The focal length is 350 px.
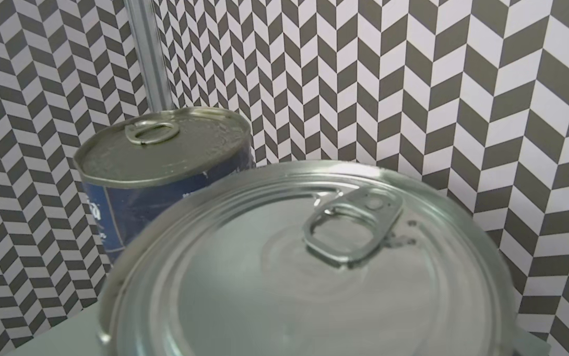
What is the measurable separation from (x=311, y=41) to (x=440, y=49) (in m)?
0.133

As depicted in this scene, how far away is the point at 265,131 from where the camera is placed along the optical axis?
0.467 meters

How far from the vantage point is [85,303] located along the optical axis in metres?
0.675

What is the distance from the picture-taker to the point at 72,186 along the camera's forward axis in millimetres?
598

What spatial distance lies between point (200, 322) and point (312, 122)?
0.347 meters

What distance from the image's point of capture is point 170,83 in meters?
0.618

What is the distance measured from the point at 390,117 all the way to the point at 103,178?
0.261 m

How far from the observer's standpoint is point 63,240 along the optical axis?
61.4 cm

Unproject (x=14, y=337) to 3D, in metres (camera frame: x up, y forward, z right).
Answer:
(-0.240, 0.605, -0.436)

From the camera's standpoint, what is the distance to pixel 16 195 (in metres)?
0.547

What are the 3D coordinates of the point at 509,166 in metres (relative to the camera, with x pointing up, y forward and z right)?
(0.010, 0.268, 0.178)

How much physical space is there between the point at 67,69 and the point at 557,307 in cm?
66.1

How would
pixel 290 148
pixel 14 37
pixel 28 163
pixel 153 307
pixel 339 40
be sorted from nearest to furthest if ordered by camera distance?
pixel 153 307
pixel 339 40
pixel 290 148
pixel 14 37
pixel 28 163

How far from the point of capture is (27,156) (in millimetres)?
542

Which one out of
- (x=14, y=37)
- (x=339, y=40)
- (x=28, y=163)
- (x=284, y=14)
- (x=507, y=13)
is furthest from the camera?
(x=28, y=163)

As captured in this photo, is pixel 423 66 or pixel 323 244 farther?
pixel 423 66

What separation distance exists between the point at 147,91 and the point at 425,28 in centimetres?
50.4

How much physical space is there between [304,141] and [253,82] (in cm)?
10.3

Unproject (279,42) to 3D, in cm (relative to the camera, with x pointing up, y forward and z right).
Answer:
(14.4, 38.9, -0.3)

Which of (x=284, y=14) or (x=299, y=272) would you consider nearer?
(x=299, y=272)

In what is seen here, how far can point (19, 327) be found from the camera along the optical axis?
1.984 ft

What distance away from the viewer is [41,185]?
56.6cm
